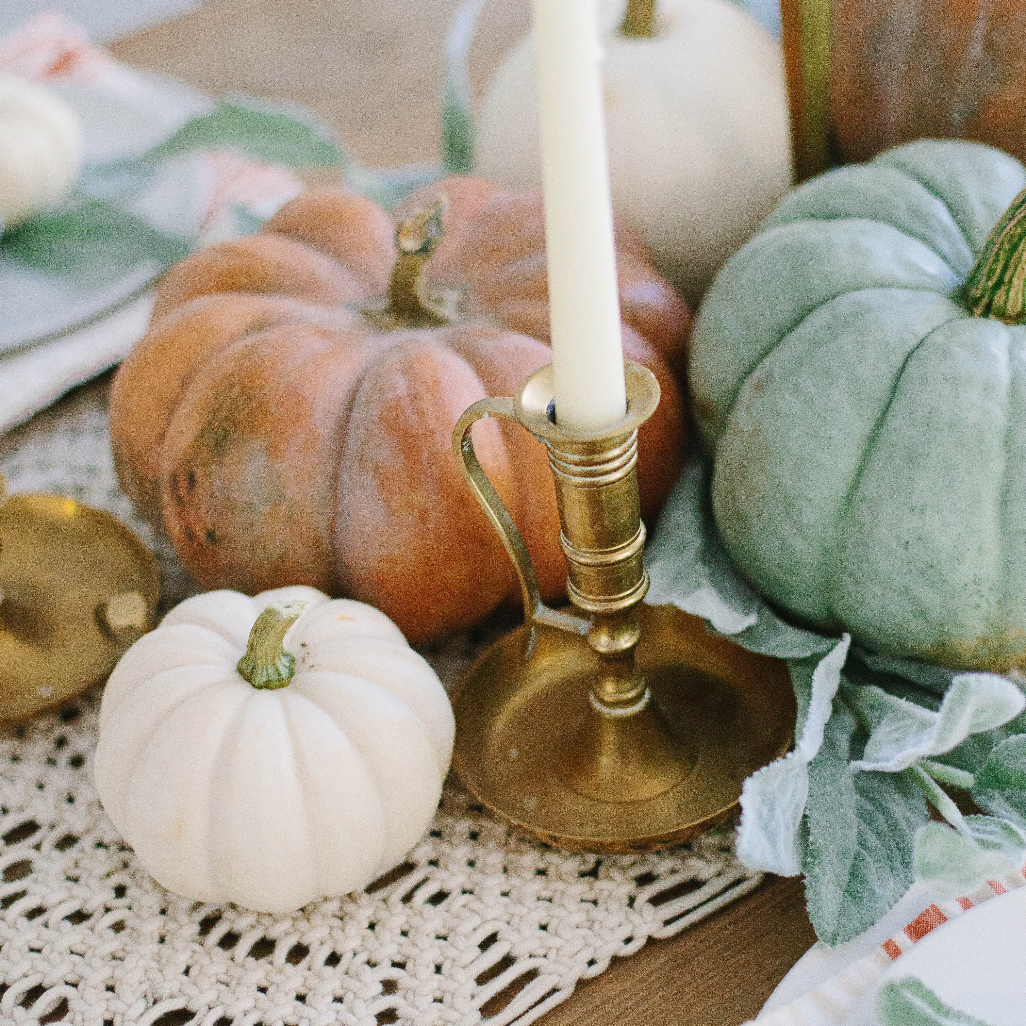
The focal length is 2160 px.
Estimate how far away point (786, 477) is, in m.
0.78
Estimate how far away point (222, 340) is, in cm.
84.2
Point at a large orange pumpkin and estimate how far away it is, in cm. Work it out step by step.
Pixel: (371, 398)
Opposite edges: (117, 458), (684, 326)
Span in pixels = √((684 - 117)² + (458 - 326)²) = 582 px
Real span ≈ 22.2 cm
Depth = focal length · real span / span in pixels = 2160 · 22.2 / 582 = 82.4 cm
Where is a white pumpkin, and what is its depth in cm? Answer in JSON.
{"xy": [666, 108], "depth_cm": 94.1}
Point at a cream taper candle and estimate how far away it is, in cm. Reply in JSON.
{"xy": [576, 161], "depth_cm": 64.8}
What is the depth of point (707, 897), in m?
0.76
